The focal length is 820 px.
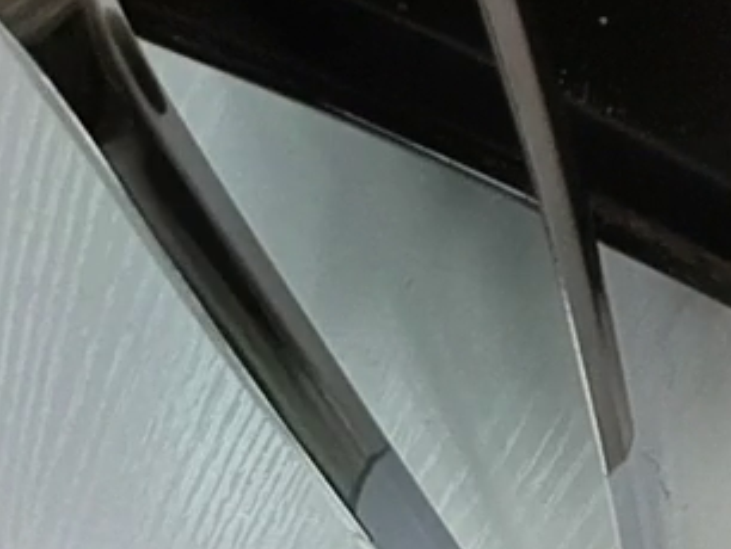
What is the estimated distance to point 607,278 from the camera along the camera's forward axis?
5.34 inches

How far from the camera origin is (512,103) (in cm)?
12.1

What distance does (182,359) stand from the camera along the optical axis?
0.480 feet

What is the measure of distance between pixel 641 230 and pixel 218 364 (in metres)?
0.078

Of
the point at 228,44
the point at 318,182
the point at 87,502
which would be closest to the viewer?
the point at 228,44

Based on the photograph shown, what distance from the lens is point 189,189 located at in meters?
0.129

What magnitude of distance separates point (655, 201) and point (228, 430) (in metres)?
0.087

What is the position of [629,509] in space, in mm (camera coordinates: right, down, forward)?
(51, 45, 149)

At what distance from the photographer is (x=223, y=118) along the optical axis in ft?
0.435

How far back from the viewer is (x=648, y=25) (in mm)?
122

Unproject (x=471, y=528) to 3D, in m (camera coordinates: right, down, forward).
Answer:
(0.021, 0.049, 0.153)

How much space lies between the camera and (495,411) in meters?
0.145

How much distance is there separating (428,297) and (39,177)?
72 millimetres

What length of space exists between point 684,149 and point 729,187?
10mm

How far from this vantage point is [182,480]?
0.155 metres

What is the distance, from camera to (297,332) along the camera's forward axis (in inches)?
5.58

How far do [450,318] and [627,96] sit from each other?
0.157ft

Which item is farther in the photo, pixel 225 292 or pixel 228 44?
pixel 225 292

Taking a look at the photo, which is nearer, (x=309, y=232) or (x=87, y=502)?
(x=309, y=232)

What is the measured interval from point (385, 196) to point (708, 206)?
0.052m

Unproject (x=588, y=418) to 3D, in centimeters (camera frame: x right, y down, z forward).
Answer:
(4.1, 2.6, 14.4)

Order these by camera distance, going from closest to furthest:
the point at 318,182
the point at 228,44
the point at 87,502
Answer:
1. the point at 228,44
2. the point at 318,182
3. the point at 87,502

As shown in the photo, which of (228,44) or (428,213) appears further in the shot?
(428,213)
